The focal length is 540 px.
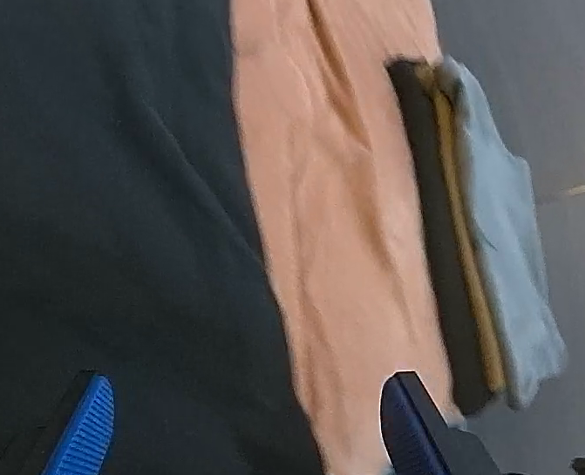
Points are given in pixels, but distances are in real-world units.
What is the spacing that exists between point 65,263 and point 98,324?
2.2cm

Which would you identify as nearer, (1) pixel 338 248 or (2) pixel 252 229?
(2) pixel 252 229

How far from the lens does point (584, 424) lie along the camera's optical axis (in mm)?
1251

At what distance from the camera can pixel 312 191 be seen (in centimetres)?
32.4

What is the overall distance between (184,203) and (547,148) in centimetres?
141.6

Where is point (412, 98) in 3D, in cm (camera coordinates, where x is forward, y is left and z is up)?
(50.5, -12.0, 13.5)

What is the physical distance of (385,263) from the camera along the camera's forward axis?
0.387 m

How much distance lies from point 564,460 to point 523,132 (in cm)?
92.7

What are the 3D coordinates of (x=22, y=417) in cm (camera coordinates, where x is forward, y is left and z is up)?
(12.9, 7.4, -5.0)

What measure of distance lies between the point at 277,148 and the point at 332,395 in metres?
0.144

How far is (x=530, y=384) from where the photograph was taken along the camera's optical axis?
0.465 m

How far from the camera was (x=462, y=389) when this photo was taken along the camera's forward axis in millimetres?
456

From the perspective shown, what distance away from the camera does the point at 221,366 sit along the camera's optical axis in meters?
0.195

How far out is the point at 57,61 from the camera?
6.57 inches

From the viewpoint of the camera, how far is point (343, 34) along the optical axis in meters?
0.446

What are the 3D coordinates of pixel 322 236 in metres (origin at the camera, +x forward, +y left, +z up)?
(0.322, -0.018, 0.000)

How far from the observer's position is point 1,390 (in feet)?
0.414

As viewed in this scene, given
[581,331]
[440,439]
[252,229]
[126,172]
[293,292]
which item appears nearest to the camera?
[440,439]

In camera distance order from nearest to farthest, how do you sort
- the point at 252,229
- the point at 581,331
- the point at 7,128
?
the point at 7,128
the point at 252,229
the point at 581,331

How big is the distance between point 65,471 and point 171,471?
0.297 feet

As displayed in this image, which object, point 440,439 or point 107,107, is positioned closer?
point 440,439

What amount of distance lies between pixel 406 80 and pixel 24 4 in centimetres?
41.4
